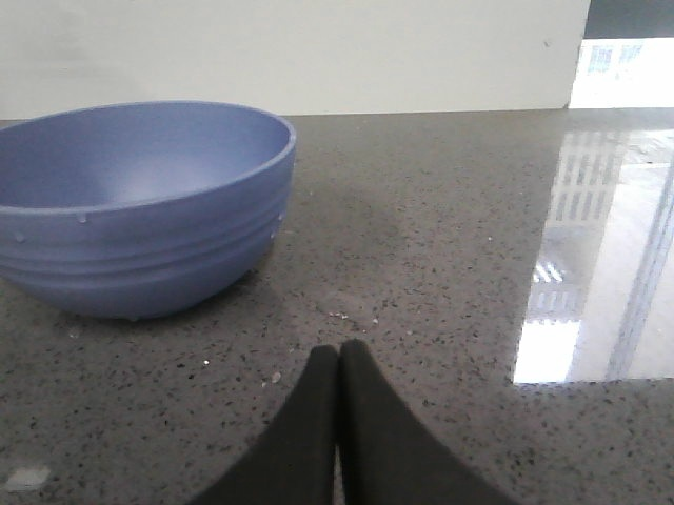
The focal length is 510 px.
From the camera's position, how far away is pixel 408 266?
0.915ft

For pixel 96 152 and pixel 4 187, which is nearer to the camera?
pixel 4 187

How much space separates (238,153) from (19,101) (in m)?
0.366

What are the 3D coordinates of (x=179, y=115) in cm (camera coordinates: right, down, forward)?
(-9.2, -7.2, 29.6)

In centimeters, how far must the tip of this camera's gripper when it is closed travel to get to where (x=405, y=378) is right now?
9.3

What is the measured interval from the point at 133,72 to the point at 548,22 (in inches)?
16.97

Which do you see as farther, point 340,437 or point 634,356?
point 634,356

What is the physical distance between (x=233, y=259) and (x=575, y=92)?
0.532 m

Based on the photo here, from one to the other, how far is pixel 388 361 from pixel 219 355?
70mm

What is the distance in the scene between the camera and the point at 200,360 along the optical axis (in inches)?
8.42

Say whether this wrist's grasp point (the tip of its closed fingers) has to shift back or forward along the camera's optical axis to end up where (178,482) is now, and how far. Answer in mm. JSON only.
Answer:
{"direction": "forward", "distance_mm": 48}

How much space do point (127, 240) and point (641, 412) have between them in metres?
0.194

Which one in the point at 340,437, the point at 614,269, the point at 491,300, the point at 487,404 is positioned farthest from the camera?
the point at 614,269

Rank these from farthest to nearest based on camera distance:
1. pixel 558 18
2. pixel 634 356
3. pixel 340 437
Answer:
pixel 558 18, pixel 634 356, pixel 340 437

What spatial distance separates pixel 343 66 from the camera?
21.43 inches

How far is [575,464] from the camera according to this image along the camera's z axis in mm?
171

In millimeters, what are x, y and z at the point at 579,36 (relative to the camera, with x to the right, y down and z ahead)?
(254, -219, 555)

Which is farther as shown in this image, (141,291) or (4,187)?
(4,187)

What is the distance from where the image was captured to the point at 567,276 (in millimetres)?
271

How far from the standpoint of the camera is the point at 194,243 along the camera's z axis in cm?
19.6

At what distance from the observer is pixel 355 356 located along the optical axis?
105 millimetres

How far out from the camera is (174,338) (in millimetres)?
227

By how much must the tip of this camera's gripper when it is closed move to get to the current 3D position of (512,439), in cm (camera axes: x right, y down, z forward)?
(5.8, 3.7, 6.2)

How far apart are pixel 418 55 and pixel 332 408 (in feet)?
1.708

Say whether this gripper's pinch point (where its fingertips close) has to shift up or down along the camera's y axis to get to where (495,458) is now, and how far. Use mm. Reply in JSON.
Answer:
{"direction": "down", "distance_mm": 40}

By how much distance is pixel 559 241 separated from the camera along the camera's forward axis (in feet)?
0.999

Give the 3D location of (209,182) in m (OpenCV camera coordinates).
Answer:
(-0.078, -0.035, 0.306)
